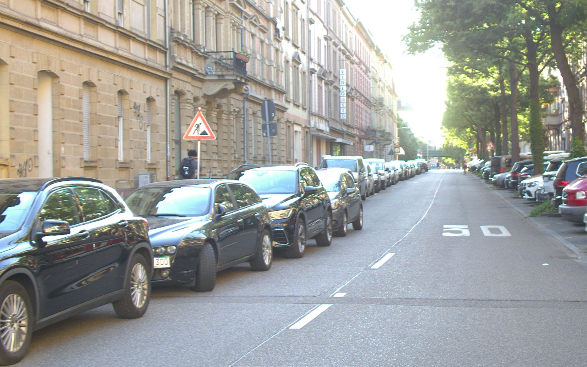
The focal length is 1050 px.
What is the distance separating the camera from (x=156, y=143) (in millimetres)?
32743

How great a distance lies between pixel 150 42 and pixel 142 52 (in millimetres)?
815

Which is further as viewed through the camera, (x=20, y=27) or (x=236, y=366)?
(x=20, y=27)

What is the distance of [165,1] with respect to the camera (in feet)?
111

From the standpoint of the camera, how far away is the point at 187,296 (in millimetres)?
13255

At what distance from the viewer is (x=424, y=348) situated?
912cm

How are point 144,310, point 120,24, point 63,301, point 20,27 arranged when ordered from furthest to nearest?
1. point 120,24
2. point 20,27
3. point 144,310
4. point 63,301

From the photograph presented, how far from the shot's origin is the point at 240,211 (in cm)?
1501

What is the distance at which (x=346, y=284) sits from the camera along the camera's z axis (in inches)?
553

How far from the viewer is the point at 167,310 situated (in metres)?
11.9

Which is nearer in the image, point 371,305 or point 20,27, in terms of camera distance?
point 371,305

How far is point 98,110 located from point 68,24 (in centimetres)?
333

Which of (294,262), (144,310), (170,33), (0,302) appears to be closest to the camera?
(0,302)

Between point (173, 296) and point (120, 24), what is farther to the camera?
point (120, 24)

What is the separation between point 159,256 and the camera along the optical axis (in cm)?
1131

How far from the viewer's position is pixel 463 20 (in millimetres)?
30948

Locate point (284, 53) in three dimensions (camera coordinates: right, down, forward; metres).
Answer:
(-0.36, -6.78, 56.42)

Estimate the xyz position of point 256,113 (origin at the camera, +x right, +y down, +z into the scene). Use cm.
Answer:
(-161, -307, 4889)

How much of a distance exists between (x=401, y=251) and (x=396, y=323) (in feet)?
29.4

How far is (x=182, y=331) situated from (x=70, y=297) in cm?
147

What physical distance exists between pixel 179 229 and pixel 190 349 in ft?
13.8

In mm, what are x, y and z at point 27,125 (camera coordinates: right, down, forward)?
(-5809, -1183, 23087)

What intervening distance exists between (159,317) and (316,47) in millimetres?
58425
